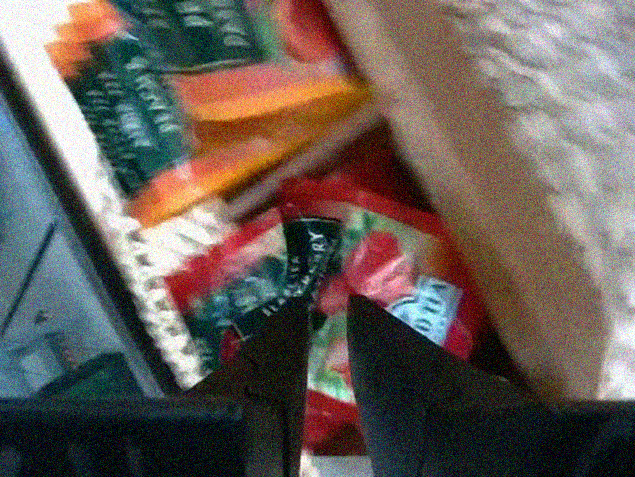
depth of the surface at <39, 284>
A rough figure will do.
Around 2.8 m.

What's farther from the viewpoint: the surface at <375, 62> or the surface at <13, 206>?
The surface at <13, 206> is the farther one.

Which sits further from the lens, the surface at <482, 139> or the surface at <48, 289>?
The surface at <48, 289> is the farther one.

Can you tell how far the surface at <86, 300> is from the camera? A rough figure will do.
About 2.4 m from the camera.

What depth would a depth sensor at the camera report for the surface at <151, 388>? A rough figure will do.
I'd estimate 0.3 m.

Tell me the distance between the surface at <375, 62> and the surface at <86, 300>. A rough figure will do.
Close to 2.7 m.

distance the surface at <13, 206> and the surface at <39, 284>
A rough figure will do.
Looks like 0.6 m.

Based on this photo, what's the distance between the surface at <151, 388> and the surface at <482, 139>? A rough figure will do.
Around 0.3 m, point to point.

